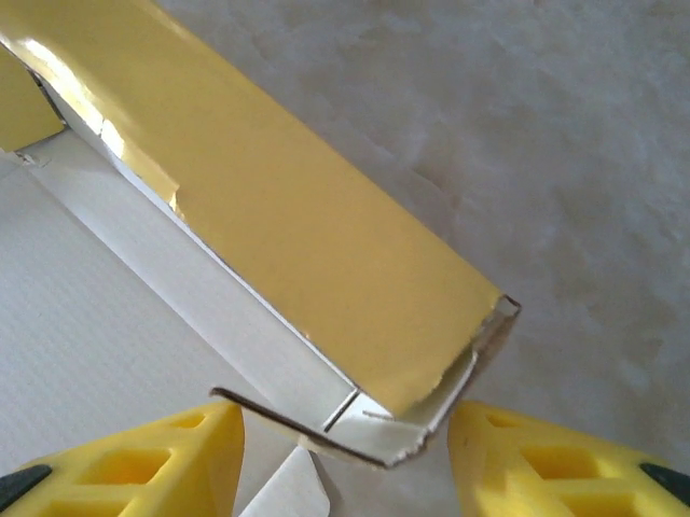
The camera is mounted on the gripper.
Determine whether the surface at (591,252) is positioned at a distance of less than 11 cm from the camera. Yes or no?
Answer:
no
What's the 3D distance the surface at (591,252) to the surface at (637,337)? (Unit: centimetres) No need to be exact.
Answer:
5 cm
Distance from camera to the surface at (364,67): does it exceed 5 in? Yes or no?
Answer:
yes
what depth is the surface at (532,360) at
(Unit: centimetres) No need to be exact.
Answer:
20 cm
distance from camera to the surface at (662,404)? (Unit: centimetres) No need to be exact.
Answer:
20 cm
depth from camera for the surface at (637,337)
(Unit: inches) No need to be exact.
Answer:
8 in
